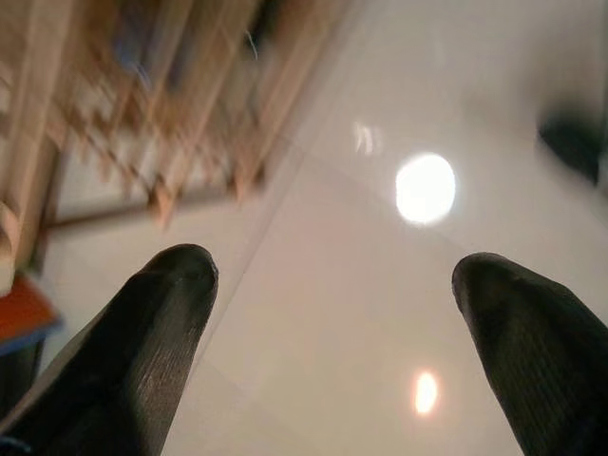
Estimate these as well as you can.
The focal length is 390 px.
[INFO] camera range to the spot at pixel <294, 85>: 66.0 centimetres.
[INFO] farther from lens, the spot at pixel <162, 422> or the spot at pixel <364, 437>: The spot at pixel <364, 437>.
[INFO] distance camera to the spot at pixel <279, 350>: 82.3 centimetres.
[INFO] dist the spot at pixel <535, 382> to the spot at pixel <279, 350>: 79.5 centimetres.
